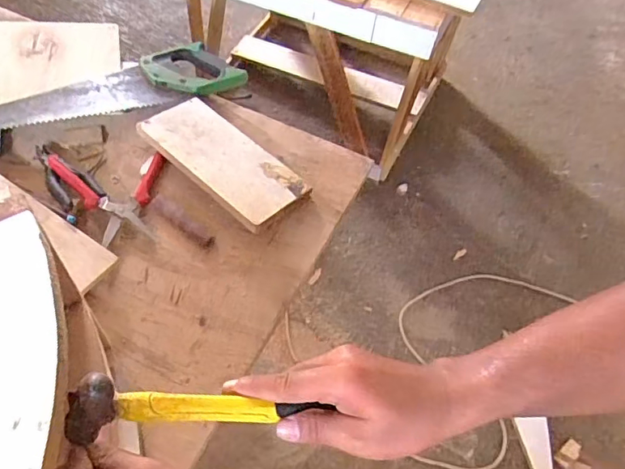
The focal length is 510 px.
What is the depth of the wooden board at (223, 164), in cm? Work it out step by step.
Endpoints: (162, 111), (281, 213)
Real span ≈ 22.2 cm
Span in the image = √((281 − 162)² + (213 − 111)²) = 157 px
Distance from the camera = focal length × real span / span in the image = 510 × 22.2 / 157 = 72.1 cm
